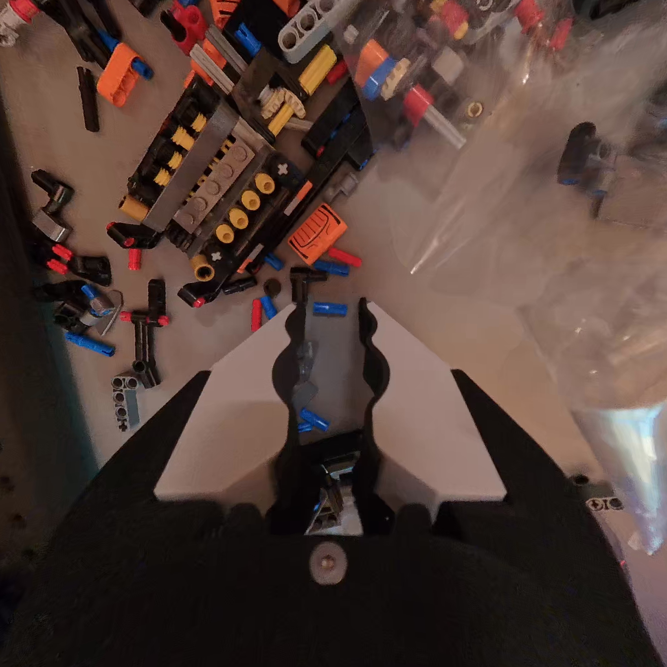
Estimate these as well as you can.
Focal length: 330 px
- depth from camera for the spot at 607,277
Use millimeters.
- Approx. 142 millimeters
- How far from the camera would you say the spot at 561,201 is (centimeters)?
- Approx. 13.9 centimeters
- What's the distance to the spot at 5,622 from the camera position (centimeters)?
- Approx. 17.8 centimeters
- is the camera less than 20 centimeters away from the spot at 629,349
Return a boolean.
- True
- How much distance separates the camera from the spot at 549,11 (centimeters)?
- Approx. 11.8 centimeters
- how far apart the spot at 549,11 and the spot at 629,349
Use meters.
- Approx. 0.122 meters
